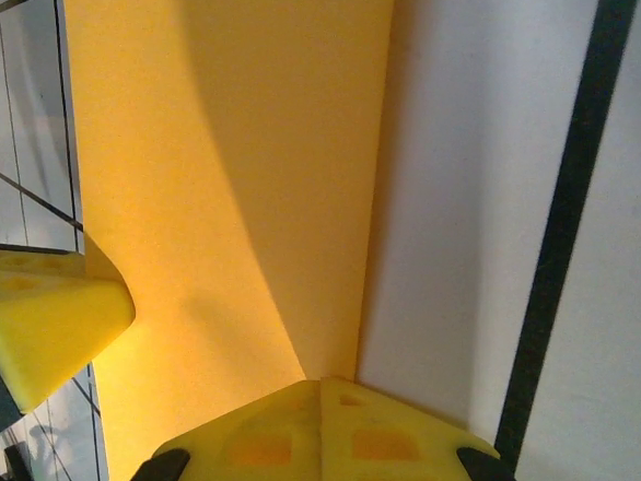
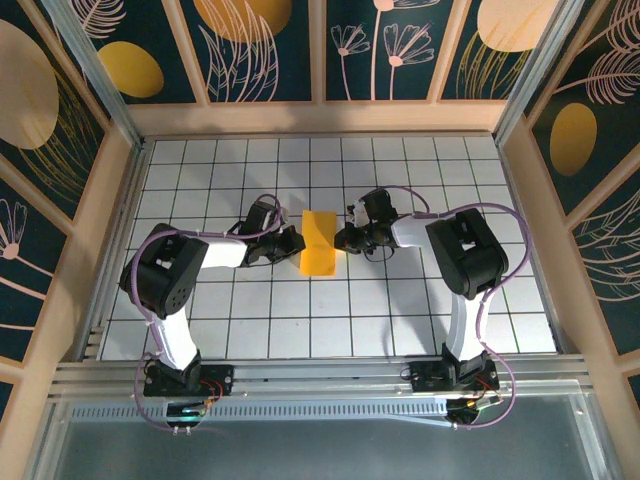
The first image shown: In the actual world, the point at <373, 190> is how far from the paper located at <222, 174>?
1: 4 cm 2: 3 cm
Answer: 1
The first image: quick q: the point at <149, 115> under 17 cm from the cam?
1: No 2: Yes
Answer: 2
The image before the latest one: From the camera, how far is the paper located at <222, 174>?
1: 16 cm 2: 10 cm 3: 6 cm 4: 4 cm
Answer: 2
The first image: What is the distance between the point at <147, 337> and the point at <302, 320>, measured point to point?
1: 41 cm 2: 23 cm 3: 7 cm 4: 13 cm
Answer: 3
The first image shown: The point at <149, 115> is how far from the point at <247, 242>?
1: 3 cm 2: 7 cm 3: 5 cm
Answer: 3
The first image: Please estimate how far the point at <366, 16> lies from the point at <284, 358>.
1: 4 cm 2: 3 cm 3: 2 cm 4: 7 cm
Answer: 4
